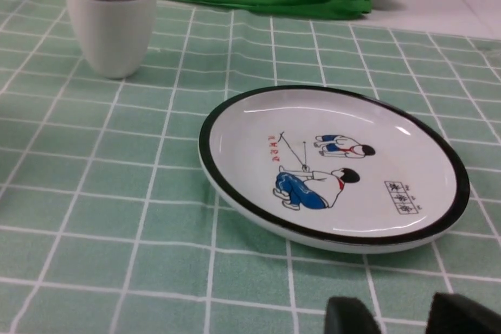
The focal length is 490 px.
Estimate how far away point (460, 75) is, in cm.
52.5
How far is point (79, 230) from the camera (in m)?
0.31
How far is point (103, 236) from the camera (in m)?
0.30
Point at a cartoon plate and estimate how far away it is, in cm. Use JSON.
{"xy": [332, 163], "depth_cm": 37.6}
